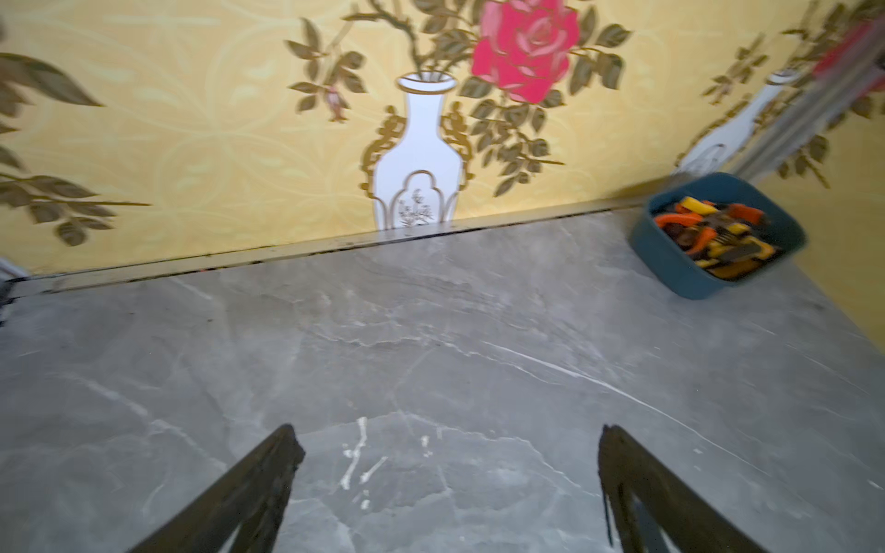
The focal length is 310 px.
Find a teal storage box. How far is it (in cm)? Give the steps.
Pixel: (687, 279)
Endpoints: (688, 183), (742, 284)
Size in the image = √((742 - 688)² + (284 - 183)²) = 115 px
Physical size ≈ 17.2 cm
Distance = focal length × physical size / size in the image = 310 × 17.2 / 115 = 46.4 cm
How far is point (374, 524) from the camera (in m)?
0.29
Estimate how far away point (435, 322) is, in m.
0.40
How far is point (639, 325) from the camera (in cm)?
42.9
